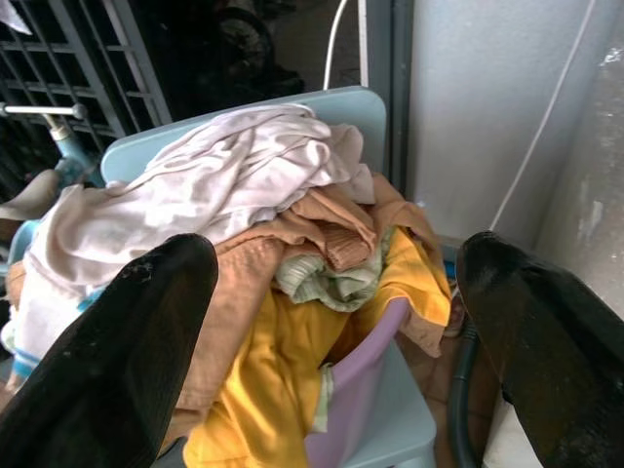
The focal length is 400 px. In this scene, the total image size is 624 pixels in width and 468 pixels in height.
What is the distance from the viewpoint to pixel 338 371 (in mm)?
294

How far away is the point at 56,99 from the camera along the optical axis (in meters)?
1.272

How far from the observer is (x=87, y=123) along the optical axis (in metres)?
1.248

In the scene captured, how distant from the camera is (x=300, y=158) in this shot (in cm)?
33.0

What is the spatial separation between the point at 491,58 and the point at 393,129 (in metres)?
0.237

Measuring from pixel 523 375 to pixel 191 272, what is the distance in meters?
0.071

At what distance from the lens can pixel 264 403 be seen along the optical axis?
10.05 inches

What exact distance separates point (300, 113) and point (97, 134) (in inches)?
45.90

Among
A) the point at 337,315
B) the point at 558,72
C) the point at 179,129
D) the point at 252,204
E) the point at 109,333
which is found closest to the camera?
the point at 109,333

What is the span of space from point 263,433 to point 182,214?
0.545 feet

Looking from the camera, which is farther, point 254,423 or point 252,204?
point 252,204

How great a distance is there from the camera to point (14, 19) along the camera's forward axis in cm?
110.5

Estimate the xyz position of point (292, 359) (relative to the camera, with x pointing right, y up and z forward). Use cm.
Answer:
(-1.8, -9.5, 28.8)

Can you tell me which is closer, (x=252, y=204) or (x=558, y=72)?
(x=252, y=204)

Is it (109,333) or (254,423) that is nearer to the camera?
(109,333)

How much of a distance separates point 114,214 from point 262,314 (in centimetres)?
15.3

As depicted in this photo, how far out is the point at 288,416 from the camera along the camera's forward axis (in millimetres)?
259

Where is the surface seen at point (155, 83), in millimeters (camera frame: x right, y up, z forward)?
(-468, 426, 1142)

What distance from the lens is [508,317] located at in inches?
3.15

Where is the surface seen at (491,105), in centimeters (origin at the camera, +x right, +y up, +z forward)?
(36.6, 25.9, 82.1)

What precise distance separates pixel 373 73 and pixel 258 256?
2.168 ft

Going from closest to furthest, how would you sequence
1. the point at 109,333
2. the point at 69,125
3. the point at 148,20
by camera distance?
the point at 109,333
the point at 148,20
the point at 69,125

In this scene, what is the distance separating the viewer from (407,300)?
12.99 inches
